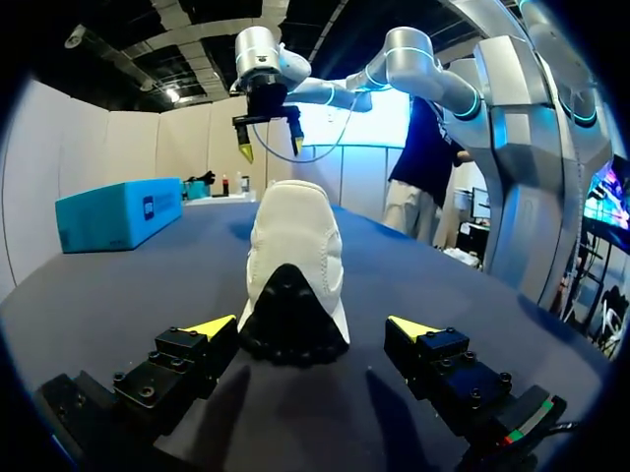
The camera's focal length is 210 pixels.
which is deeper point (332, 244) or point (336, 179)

point (336, 179)

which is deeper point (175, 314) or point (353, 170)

point (353, 170)

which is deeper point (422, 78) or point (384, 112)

point (384, 112)

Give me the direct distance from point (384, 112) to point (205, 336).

72.5 inches

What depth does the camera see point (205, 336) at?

2.8 inches

